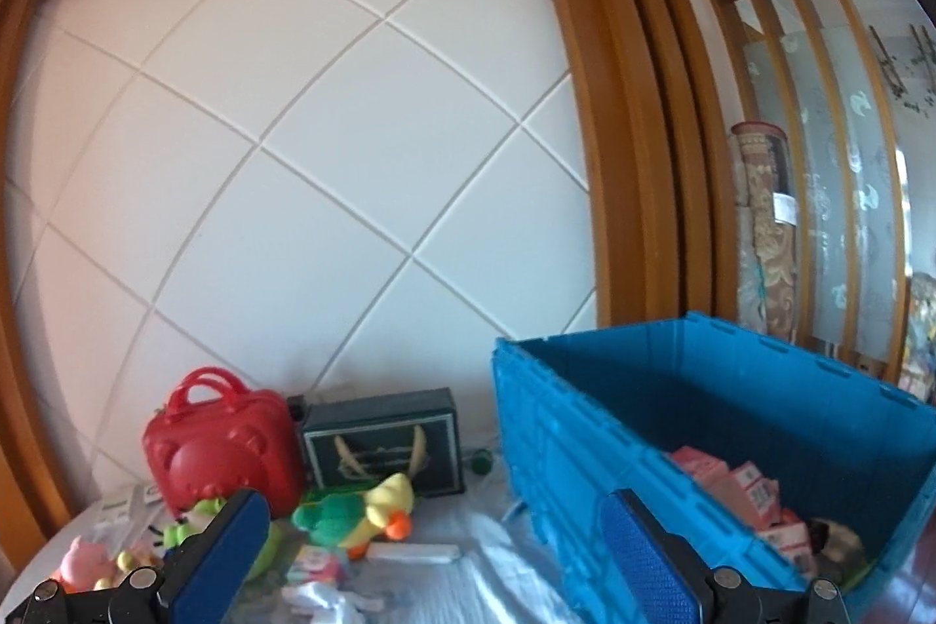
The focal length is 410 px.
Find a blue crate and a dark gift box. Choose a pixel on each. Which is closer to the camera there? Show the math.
Blue crate: pixel (594, 409), depth ≈ 33.9 cm
Dark gift box: pixel (368, 432), depth ≈ 68.6 cm
Comparison: 33.9 < 68.6
Answer: blue crate
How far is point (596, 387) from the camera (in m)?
0.648
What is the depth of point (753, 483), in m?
0.353
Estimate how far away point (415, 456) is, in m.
0.690
